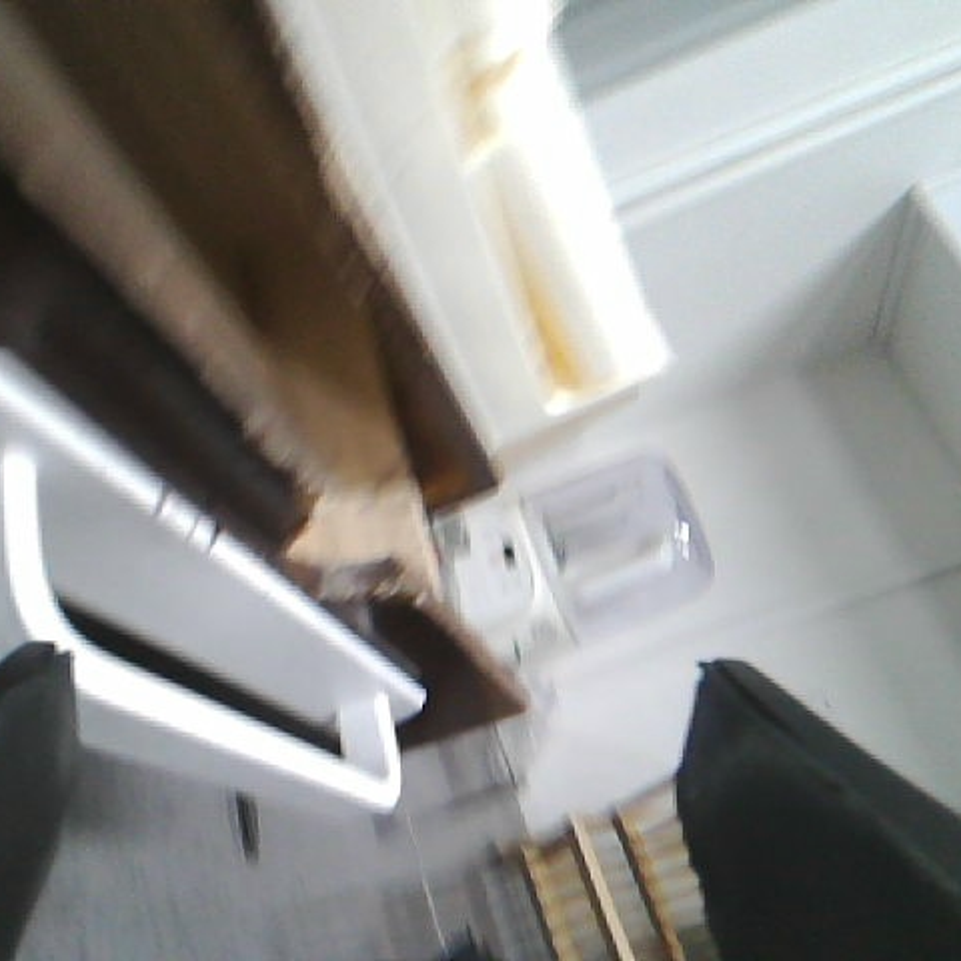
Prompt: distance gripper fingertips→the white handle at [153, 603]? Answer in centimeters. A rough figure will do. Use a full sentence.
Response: Distance from the claw tips to the white handle at [153, 603] is estimated at 9 centimetres.

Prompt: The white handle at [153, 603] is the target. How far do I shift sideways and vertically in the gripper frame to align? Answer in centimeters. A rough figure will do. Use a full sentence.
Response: To center the white handle at [153, 603] on the tool axis, the gripper moves 5 centimetres left and 3 centimetres down.

